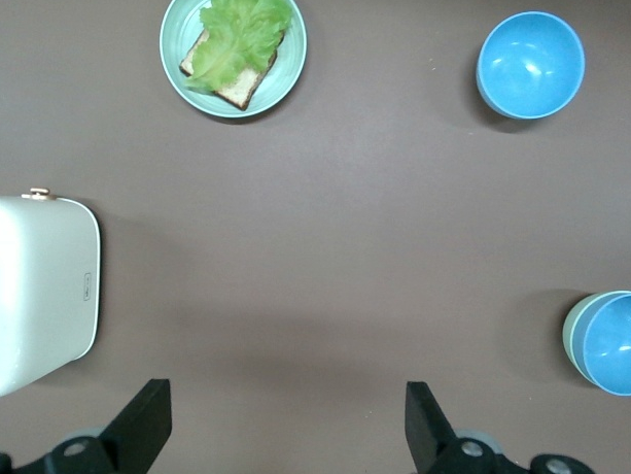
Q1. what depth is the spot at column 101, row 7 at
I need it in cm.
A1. The depth is 56.4 cm.

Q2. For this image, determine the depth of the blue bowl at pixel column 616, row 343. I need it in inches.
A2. Roughly 22.4 in from the viewpoint.

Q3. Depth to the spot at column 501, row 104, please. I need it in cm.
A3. 55.2 cm from the camera.

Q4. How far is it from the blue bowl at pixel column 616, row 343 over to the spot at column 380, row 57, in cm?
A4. roughly 53.1 cm

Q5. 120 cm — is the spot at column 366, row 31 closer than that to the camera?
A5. Yes

